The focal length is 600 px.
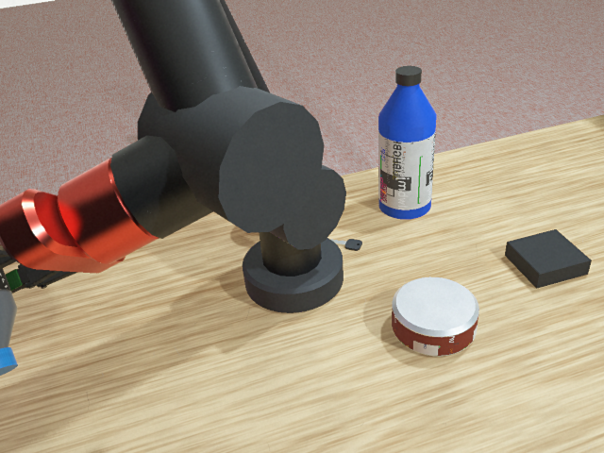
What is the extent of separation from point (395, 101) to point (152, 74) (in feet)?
1.257

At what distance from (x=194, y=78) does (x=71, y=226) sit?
12.3 cm

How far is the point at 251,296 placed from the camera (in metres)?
0.659

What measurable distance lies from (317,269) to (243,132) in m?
0.324

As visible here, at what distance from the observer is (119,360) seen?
1.995 feet

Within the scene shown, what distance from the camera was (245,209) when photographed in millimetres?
368

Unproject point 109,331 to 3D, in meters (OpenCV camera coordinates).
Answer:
(-0.206, 0.113, 0.643)

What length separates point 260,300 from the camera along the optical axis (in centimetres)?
64.5

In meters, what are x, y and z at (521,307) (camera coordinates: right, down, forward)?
(0.231, 0.085, 0.625)

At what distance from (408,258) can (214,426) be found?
301 mm

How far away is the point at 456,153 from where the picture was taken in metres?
0.901

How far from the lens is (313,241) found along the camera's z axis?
606 mm

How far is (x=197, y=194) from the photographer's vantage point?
0.374 metres

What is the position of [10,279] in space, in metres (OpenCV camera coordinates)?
(-0.219, 0.040, 0.453)

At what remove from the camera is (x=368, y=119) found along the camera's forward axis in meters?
2.453

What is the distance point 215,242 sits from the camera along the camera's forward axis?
762 millimetres

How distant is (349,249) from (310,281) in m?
0.112

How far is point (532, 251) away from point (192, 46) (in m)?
0.461
